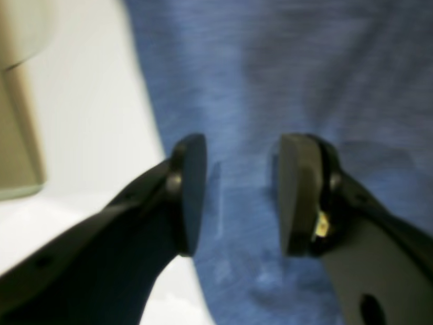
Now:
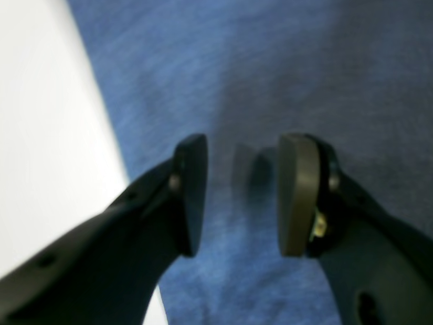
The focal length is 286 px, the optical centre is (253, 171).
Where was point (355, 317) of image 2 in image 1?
on the gripper
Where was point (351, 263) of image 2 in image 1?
on the gripper
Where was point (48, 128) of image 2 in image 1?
out of view
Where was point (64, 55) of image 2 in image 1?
out of view
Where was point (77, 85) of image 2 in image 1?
out of view
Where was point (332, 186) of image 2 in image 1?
on the gripper
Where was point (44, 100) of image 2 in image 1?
out of view
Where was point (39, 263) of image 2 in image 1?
on the gripper
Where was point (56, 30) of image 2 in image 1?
out of view
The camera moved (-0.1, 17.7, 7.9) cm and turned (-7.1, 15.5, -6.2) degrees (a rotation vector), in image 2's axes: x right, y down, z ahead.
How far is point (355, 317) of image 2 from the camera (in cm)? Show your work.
In image 1: it moves with the camera, so can't triangulate
Estimated depth ≈ 8.0 cm
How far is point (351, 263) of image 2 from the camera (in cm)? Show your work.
In image 1: it moves with the camera, so can't triangulate
Estimated depth ≈ 8.2 cm
